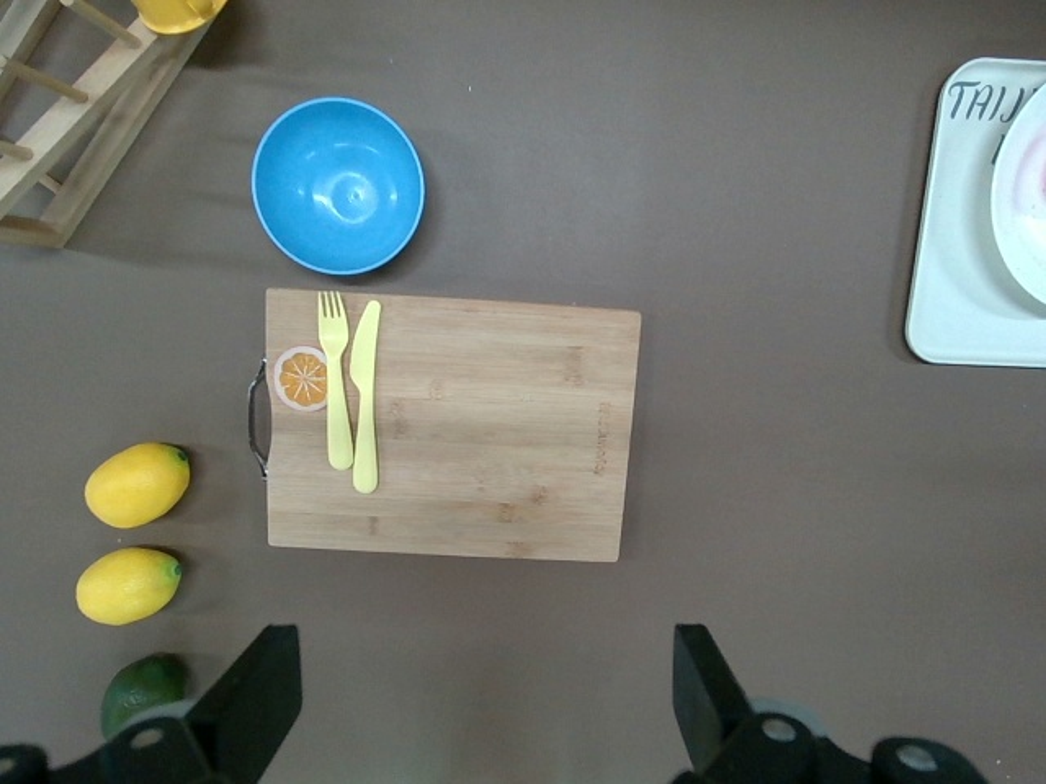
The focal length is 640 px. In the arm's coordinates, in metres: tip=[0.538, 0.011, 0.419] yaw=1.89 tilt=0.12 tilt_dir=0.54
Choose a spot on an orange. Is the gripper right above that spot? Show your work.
Orange: pixel (299, 374)
Where the gripper would land: (503, 374)
Gap right in the image ≈ -0.179 m
Gap up in the image ≈ 0.004 m
Image right, in the arm's axes = (cos(yaw), sin(yaw)) = (cos(1.89), sin(1.89)) = (-0.314, 0.949)
Image up, in the arm's axes = (-sin(yaw), cos(yaw)) = (-0.949, -0.314)
Move = gap right · image right + gap up · image up = -0.179 · (-0.314, 0.949) + 0.004 · (-0.949, -0.314) = (0.052, -0.171) m
New position = tip + move = (0.538, 0.011) + (0.052, -0.171) = (0.590, -0.160) m
Distance to move = √(0.052² + (-0.171)²) = 0.179 m
Lined up (within 0.02 m)? 0.179 ≥ 0.02, so no
